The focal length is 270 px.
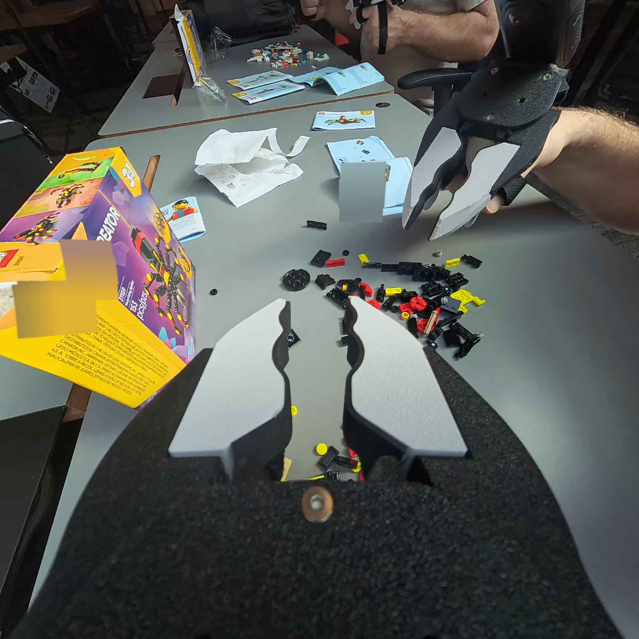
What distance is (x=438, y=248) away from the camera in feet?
1.086

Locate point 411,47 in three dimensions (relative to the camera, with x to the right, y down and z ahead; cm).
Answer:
(26.2, -77.4, 76.4)

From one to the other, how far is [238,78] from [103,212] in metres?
1.002

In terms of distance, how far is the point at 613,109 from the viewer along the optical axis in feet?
4.496

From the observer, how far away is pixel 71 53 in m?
3.423

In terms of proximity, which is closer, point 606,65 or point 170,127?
point 170,127

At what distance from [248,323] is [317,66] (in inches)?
45.49

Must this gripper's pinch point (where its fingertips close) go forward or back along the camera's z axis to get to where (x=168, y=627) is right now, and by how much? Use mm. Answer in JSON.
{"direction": "back", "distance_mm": 107}

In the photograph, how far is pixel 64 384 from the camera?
252mm

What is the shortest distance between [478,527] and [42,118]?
492.7 centimetres

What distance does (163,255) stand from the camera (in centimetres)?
24.8

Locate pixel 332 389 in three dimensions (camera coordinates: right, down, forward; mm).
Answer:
(11, 60, 232)

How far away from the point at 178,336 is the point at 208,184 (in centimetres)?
35.0

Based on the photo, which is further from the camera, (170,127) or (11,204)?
(170,127)

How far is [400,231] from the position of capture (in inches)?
14.02

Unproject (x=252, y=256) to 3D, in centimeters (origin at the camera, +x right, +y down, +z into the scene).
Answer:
(-8.7, -8.1, 34.5)

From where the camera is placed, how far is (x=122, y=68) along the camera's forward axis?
3.703 m

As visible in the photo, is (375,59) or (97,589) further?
(375,59)

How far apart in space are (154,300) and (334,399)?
0.165 m

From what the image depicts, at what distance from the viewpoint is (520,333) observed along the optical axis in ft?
0.827

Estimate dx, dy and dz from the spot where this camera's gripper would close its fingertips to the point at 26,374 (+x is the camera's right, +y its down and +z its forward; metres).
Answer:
(-0.285, 0.064, 0.118)

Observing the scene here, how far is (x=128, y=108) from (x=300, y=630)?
43.40 inches

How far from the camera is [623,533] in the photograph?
0.164m

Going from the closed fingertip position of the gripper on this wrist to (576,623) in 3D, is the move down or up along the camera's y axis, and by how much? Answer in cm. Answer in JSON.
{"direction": "down", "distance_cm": 5.5}

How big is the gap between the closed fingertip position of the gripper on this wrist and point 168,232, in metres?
0.217

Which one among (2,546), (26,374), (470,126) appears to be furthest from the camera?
(26,374)

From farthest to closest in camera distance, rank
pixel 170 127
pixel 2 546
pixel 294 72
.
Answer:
pixel 294 72, pixel 170 127, pixel 2 546
